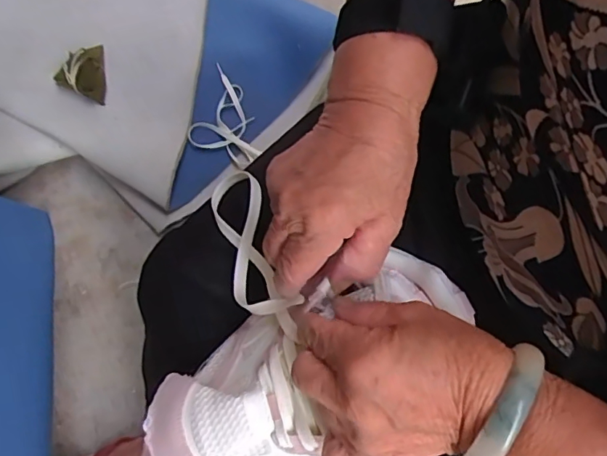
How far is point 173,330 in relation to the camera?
399 millimetres

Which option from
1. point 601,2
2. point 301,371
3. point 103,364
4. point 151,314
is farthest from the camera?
point 103,364

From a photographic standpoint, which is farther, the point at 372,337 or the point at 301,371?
the point at 301,371

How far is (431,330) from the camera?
0.236 m

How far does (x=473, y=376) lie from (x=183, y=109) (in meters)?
0.673

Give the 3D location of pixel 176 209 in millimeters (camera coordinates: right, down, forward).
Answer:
(-197, -29, 782)

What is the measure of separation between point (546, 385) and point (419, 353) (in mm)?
56

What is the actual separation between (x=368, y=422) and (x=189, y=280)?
181 millimetres

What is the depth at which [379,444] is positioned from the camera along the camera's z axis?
233 mm

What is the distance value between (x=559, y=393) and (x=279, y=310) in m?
0.153

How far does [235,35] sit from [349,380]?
2.259 ft

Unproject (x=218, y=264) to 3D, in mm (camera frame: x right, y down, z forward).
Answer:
(-62, 27, 368)

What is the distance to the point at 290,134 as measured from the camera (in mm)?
411

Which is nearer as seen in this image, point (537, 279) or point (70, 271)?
point (537, 279)

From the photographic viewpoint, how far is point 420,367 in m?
0.225

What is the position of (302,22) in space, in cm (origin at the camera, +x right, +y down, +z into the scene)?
(-0.2, -32.6, 79.6)

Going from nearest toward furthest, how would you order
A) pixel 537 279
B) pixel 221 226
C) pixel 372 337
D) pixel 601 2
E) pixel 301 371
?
1. pixel 601 2
2. pixel 372 337
3. pixel 301 371
4. pixel 537 279
5. pixel 221 226

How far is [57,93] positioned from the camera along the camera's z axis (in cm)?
76.7

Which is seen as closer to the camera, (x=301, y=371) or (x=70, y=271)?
(x=301, y=371)

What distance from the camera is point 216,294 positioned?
14.35 inches

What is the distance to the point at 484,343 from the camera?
232 mm

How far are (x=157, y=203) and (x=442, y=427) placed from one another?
0.628m

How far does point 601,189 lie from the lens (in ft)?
0.717
